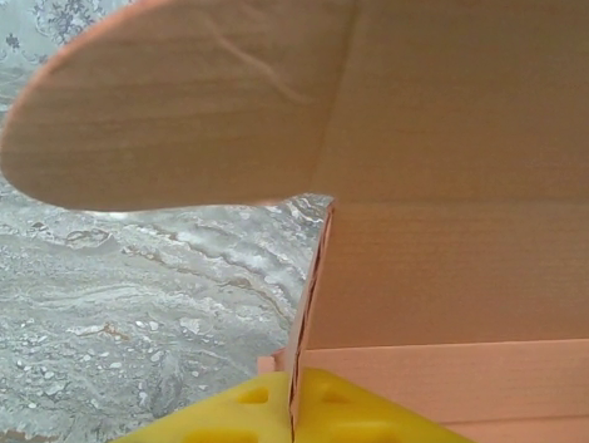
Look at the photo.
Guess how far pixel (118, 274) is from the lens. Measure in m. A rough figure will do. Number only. 0.24
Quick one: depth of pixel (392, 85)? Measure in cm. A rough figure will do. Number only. 5
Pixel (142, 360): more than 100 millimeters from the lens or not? Yes.
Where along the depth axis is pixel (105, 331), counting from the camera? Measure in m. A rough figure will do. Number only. 0.21
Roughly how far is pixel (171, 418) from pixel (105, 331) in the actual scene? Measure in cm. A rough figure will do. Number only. 15
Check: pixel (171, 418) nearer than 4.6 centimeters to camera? No.
